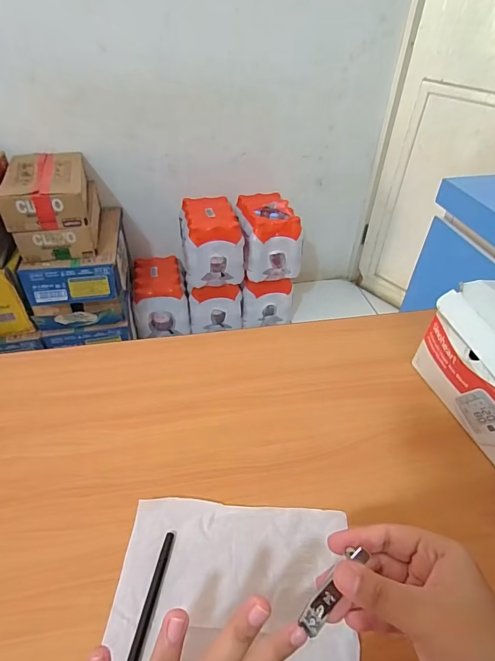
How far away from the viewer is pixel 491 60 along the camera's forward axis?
1245 mm

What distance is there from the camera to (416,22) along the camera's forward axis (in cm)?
133.7

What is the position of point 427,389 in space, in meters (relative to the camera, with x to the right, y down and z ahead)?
(0.213, 0.070, 0.461)

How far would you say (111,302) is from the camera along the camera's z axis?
1234 millimetres

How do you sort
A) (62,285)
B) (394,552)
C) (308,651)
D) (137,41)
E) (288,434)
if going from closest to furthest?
(394,552) → (308,651) → (288,434) → (62,285) → (137,41)

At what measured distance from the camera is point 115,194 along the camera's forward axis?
1.496 metres

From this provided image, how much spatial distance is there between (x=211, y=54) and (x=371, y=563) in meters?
1.557

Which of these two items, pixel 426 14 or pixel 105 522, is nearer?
pixel 105 522

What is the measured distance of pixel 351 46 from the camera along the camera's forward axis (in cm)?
139.6

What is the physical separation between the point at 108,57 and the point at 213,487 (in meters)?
1.463

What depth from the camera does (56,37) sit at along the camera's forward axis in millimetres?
1227

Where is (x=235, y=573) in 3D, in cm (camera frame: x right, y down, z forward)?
(-1.0, 19.8, 31.6)

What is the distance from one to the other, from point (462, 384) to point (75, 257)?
108.4 centimetres

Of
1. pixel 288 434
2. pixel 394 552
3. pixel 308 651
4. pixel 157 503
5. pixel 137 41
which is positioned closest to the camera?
pixel 394 552

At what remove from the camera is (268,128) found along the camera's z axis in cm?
147.2

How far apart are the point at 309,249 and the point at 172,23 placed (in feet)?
3.284

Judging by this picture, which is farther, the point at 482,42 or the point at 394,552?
the point at 482,42

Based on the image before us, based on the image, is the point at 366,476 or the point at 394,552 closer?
the point at 394,552

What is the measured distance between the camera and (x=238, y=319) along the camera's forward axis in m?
1.547

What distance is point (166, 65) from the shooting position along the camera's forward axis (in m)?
1.333

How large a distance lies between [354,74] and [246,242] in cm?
74.8

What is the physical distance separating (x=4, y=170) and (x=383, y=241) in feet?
4.738

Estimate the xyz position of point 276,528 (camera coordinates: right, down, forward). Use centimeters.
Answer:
(2.5, 17.3, 33.9)
